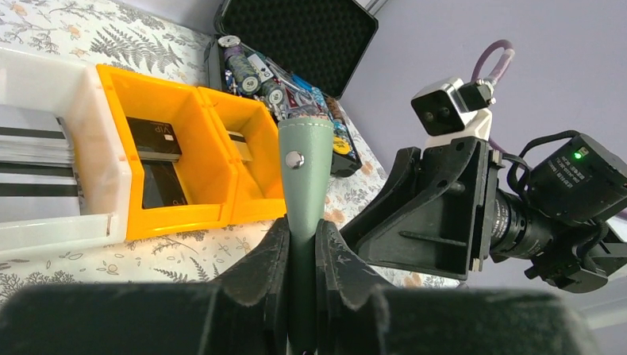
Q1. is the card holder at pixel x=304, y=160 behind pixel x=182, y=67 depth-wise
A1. no

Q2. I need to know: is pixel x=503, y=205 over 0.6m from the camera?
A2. no

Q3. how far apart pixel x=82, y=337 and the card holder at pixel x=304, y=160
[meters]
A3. about 0.099m

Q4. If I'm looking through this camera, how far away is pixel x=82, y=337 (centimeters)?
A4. about 2.9cm

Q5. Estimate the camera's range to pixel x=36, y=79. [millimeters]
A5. about 322mm

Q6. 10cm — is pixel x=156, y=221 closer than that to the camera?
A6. no

